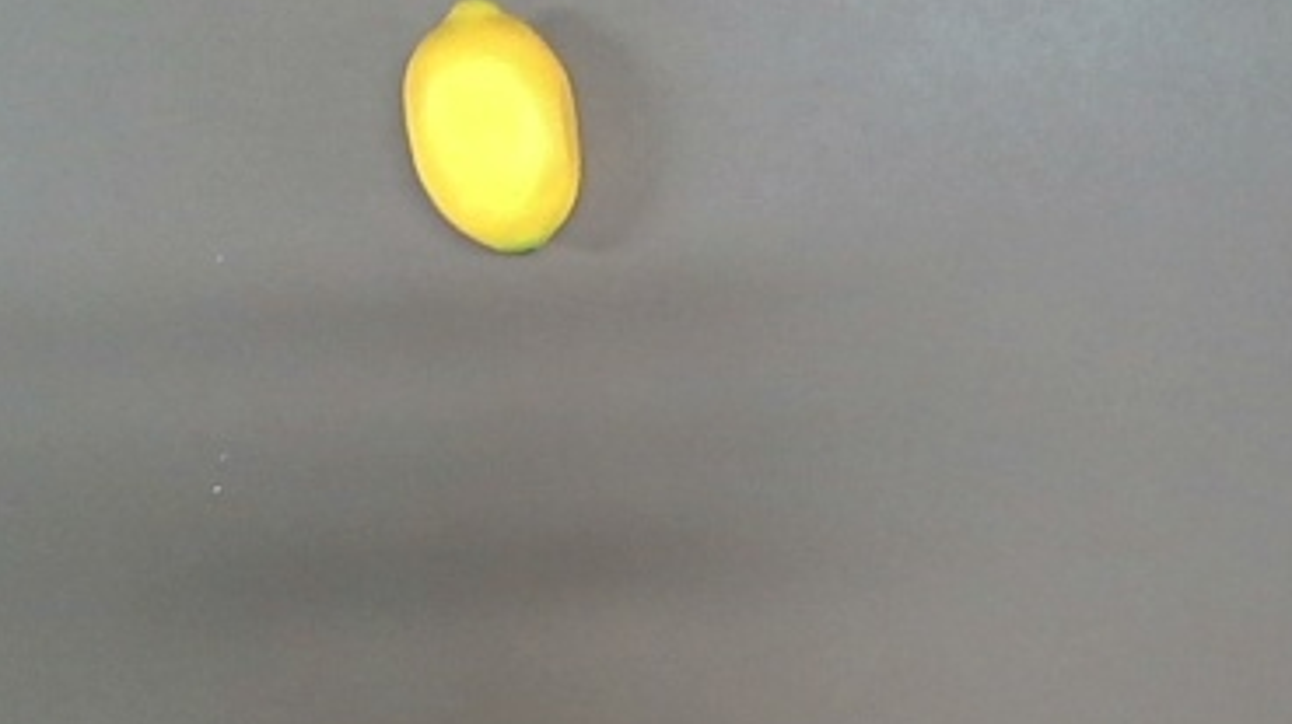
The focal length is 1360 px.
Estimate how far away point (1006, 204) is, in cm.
54.0
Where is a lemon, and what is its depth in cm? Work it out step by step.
Pixel: (488, 85)
Opposite edges: (411, 136), (574, 113)
Span in pixels = sqrt((574 - 411)^2 + (136 - 113)^2) = 165 px
Actual span: about 5.9 cm
Distance from the camera = focal length * actual span / span in pixels = 1360 * 5.9 / 165 = 48.6 cm
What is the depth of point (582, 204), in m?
0.544
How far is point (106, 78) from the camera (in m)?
0.534
